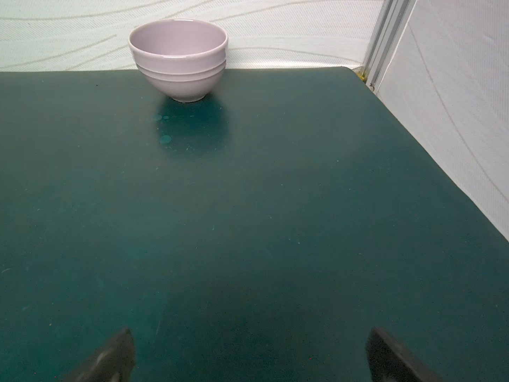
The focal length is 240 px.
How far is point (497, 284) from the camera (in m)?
0.20
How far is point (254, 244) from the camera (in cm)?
20.6
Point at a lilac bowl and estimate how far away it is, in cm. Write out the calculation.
Position in the image: (178, 58)
Opposite edges: (132, 56), (225, 64)
Span in the image = √((225 - 132)² + (64 - 56)²) = 93 px
Physical span ≈ 11.6 cm
Depth = focal length · physical span / span in the image = 240 · 11.6 / 93 = 29.9 cm
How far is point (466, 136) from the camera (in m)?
0.30
